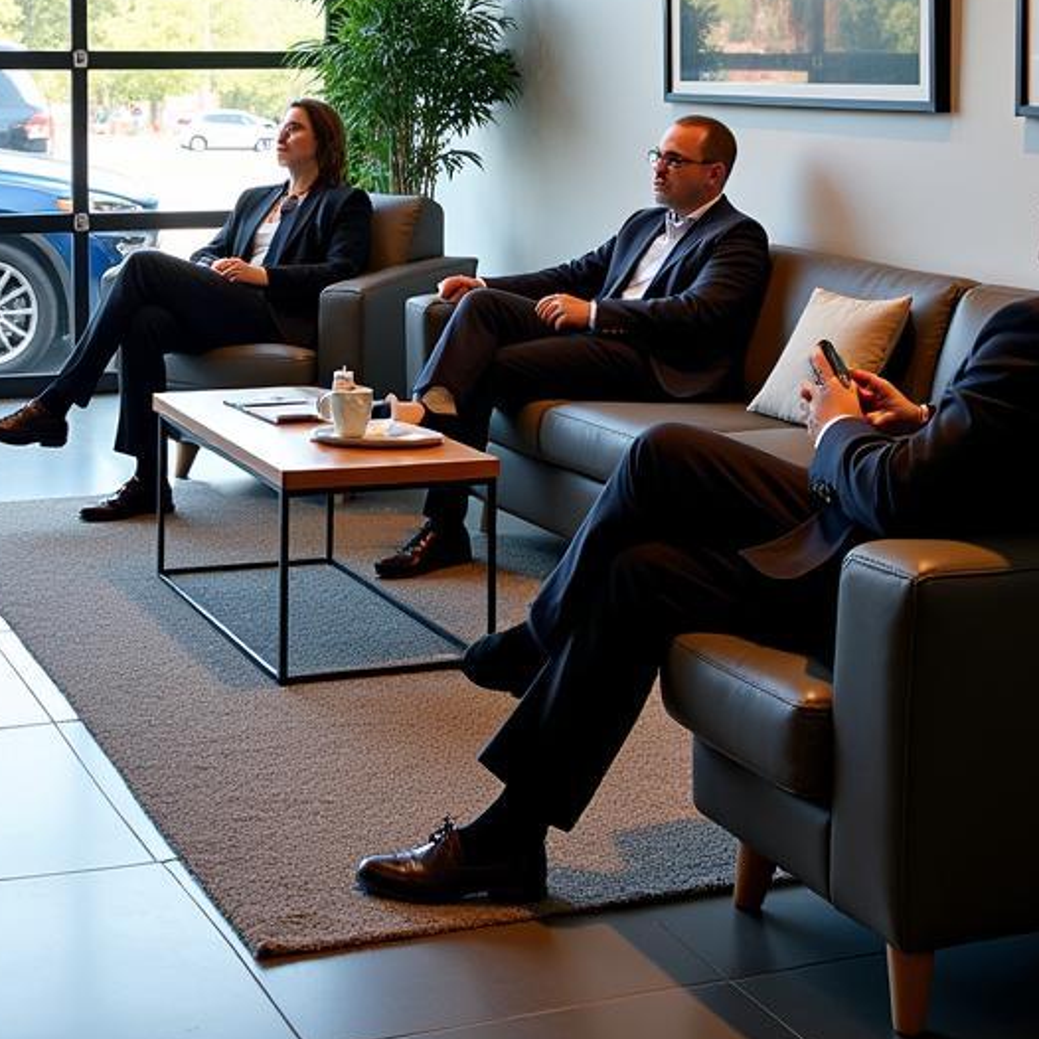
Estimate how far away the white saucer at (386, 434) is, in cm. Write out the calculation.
Opposite edges: (309, 434), (442, 434)
True size ≈ 29.0 cm
Size in the image = 442 - 309 = 133 px
Focal length ≈ 2070 px
Depth = focal length * true size / size in the image = 2070 * 29.0 / 133 = 451.4 cm
